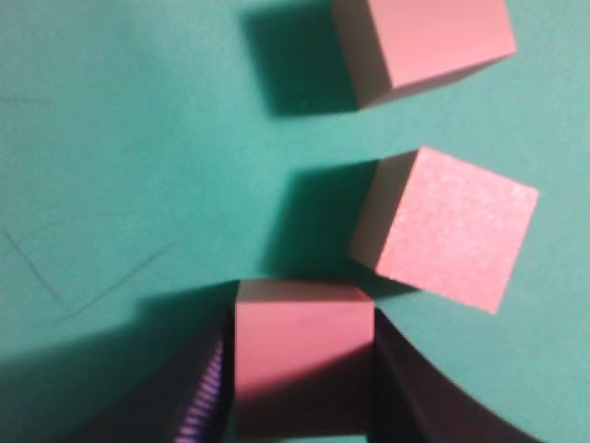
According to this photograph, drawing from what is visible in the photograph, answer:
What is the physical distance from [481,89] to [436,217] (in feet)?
0.18

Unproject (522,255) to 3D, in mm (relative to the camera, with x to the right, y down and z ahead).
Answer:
(69, 15, 140)

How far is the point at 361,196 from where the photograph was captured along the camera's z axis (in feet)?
0.43

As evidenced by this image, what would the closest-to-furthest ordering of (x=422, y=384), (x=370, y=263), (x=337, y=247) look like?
(x=422, y=384), (x=370, y=263), (x=337, y=247)

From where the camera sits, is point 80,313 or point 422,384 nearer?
point 422,384

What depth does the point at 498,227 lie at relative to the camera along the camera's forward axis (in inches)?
4.21

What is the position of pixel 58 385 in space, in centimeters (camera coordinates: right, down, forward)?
(-6.5, 4.9, 12.4)

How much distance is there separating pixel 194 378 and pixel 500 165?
0.11 m

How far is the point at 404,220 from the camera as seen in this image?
104 mm

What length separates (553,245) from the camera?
0.14 metres

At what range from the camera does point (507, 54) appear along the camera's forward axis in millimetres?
106

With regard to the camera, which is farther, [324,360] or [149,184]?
[149,184]

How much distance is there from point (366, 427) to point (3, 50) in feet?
0.43

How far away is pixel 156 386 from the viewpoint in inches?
3.12

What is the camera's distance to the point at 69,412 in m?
0.12

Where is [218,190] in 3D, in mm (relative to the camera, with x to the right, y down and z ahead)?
(-22, -4, 127)

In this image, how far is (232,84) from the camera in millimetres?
127

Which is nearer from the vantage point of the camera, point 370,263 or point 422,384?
point 422,384

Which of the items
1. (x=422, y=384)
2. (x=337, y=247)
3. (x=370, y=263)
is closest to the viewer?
(x=422, y=384)

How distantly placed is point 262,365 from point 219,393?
1.1cm

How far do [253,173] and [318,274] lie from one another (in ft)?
0.11

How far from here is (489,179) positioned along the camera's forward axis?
0.348 ft
